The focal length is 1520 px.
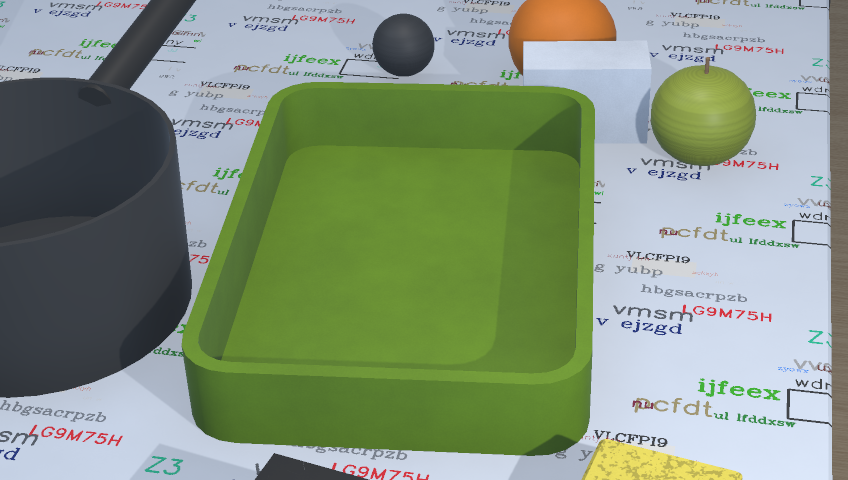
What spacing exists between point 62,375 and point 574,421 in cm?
26.2

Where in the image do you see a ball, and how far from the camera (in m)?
(403, 45), 1.019 m

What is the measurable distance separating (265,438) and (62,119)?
24.9cm

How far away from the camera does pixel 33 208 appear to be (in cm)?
90.3

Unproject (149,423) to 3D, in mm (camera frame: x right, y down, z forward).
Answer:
(-137, 92, 758)

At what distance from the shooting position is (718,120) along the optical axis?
0.903 metres

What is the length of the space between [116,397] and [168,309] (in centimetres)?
5.9

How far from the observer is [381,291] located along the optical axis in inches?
33.01

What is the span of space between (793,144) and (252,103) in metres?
0.356

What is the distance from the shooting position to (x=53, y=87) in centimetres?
86.2

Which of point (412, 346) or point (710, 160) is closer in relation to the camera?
point (412, 346)

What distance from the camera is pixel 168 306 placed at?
2.652 ft

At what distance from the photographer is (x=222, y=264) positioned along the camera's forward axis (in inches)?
31.19

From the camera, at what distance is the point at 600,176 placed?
93.5 cm

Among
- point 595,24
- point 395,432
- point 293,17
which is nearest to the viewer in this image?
point 395,432

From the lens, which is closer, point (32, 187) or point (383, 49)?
point (32, 187)

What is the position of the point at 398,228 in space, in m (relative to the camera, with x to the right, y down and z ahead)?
(-0.015, -0.007, 0.889)

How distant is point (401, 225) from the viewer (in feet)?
2.925
